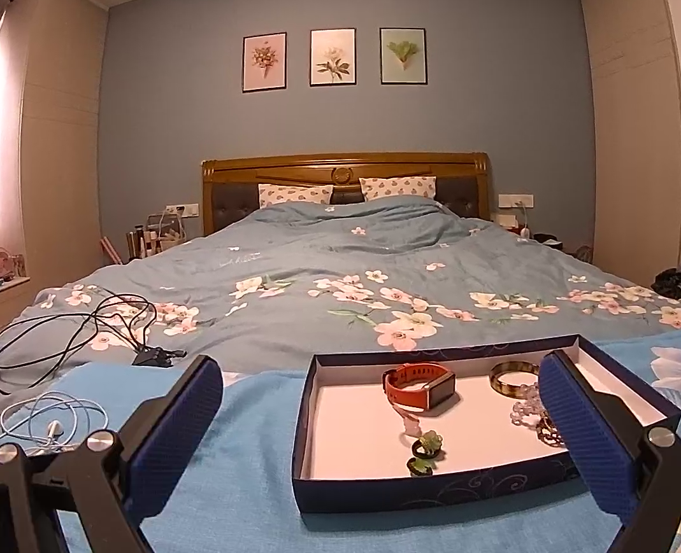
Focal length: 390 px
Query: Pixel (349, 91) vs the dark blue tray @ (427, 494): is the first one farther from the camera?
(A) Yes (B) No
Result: A
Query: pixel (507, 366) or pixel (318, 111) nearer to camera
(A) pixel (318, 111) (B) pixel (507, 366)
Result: B
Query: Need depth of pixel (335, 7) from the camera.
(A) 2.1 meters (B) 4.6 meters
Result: A
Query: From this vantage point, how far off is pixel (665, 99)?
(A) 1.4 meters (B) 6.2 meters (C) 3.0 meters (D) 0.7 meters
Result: A
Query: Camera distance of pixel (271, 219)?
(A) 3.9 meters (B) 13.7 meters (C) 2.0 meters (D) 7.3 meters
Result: C
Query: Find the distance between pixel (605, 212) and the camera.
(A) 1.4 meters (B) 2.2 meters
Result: B
